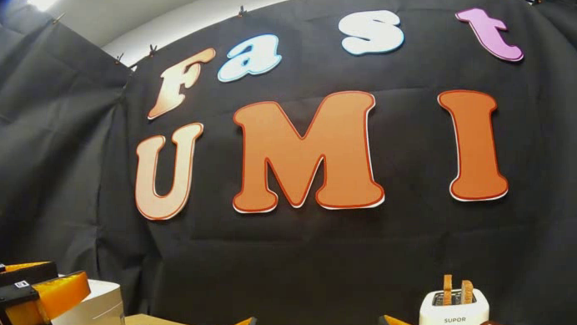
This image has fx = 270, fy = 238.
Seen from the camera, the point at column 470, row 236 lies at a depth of 49.5 cm.
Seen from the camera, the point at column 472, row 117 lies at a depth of 57.2 cm.
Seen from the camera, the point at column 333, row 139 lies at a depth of 63.5 cm.
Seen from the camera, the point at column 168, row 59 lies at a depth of 102.5 cm.
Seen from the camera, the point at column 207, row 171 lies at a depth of 71.6 cm.
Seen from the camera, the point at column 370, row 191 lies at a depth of 57.7 cm.
